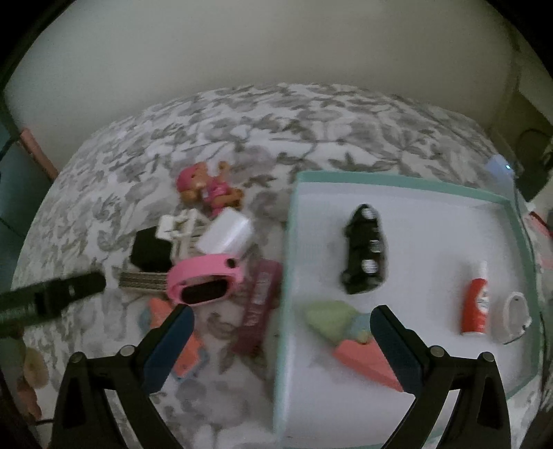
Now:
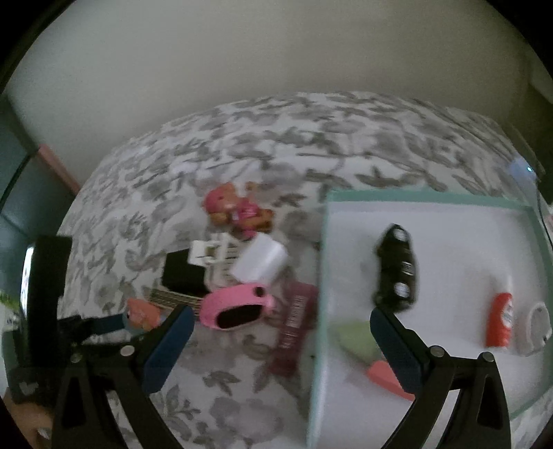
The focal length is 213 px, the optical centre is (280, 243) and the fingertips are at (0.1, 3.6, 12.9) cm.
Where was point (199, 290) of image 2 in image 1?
[166, 266]
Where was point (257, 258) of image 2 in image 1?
[224, 231]
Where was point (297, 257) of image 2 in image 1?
[263, 235]
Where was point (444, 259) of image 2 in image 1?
[415, 243]
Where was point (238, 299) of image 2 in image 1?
[202, 270]
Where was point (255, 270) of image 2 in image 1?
[222, 243]
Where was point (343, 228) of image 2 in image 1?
[311, 207]
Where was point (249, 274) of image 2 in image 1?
[214, 247]
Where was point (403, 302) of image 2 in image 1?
[370, 279]
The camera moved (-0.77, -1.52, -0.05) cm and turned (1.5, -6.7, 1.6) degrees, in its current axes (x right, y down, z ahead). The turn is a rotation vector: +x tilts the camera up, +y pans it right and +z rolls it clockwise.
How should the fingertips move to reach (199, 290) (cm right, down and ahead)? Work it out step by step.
Match in image 1: (166, 266)
Lens distortion: large, but it mostly cancels out here
Corrected for the turn = (166, 266) rotated by (-1.5, 6.7, -1.6) degrees = (197, 273)
Disparity in y = 273 − 290 = -17 px
Pixels from centre = 273 − 243 = 30 px
Depth = (focal length × move down − pixels from centre × move ahead) / disparity = (213 × (-1.52) − 30 × (-0.05)) / (-17) = (-323.76 − (-1.5)) / (-17) = -322.26 / (-17) = 19.0 cm
Right of the camera ≈ -7.6 cm
Down from the camera ≈ 4.5 cm
Offset = (right, down, depth) − fingertips = (-7.6, 4.5, 19.0) − (0.1, 3.6, 12.9) = (-7.7, 0.9, 6.1) cm
If I closed now, would that point be between the fingertips? no
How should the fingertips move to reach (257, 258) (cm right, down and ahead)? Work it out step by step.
Match in image 1: (224, 231)
Lens distortion: small
Corrected for the turn = (224, 231) rotated by (-1.5, 6.7, -1.6) degrees = (250, 238)
Disparity in y = 238 − 258 = -20 px
Pixels from centre = 238 − 243 = -5 px
Depth = (focal length × move down − pixels from centre × move ahead) / disparity = (213 × (-1.52) − (-5) × (-0.05)) / (-20) = (-323.76 − 0.25) / (-20) = -324.01 / (-20) = 16.2 cm
Right of the camera = (x − centre x) × depth / focal length = (257 − 280) × 16.2 / 213 = -1.7 cm
Down from the camera = (y − centre y) × depth / focal length = (258 − 243) × 16.2 / 213 = 1.1 cm
Offset = (right, down, depth) − fingertips = (-1.7, 1.1, 16.2) − (0.1, 3.6, 12.9) = (-1.8, -2.5, 3.3) cm
If I closed now, would that point be between the fingertips? no
